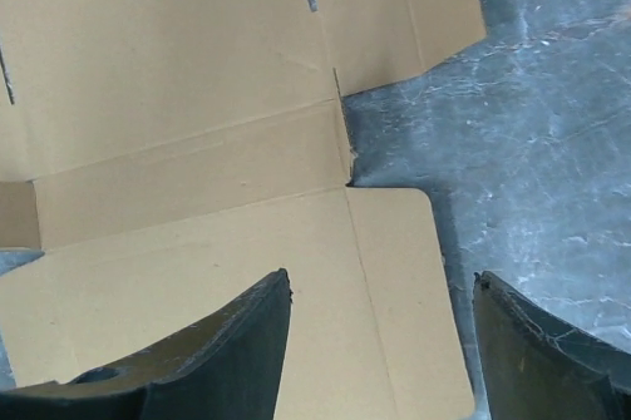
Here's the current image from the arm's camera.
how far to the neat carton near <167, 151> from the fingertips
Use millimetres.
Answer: Approx. 274 mm.
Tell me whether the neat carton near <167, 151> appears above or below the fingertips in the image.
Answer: Above.
